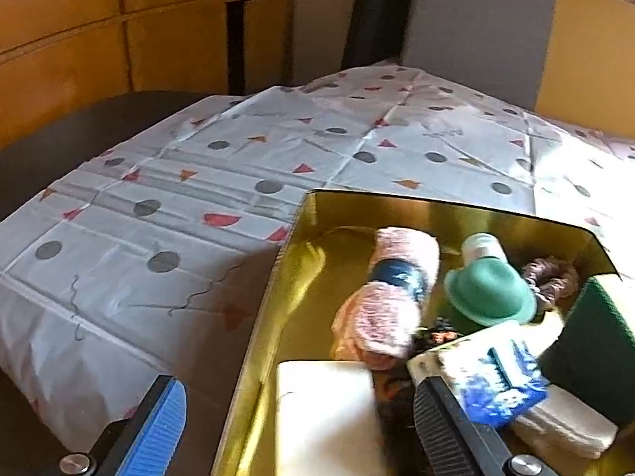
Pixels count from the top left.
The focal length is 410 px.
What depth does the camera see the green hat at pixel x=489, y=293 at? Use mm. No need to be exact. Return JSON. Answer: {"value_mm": 277}
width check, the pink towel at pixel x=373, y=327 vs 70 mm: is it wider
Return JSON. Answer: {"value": false}
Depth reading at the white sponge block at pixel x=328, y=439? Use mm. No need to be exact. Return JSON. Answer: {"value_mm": 212}
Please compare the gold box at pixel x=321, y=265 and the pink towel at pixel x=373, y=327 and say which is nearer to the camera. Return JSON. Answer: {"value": "pink towel"}
